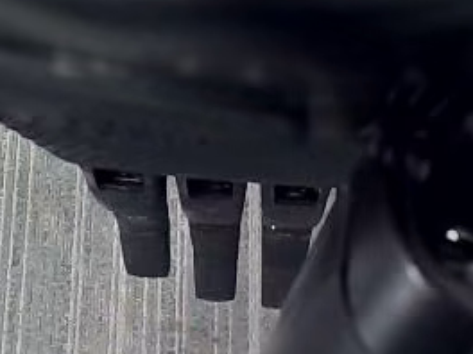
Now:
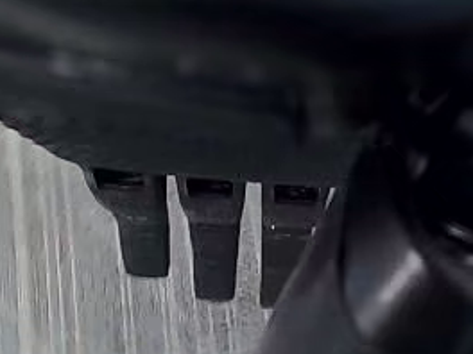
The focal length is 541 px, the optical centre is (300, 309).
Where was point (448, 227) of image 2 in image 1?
on the gripper
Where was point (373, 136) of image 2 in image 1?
on the gripper
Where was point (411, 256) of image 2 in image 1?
moved
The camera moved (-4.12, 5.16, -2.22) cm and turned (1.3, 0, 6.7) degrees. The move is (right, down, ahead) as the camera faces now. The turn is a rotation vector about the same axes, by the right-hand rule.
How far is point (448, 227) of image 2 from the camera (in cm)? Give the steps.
Same point in image 1: it moves with the camera, so can't triangulate
Depth ≈ 5.7 cm
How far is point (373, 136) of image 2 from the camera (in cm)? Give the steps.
Same point in image 1: it moves with the camera, so can't triangulate
Depth ≈ 6.0 cm
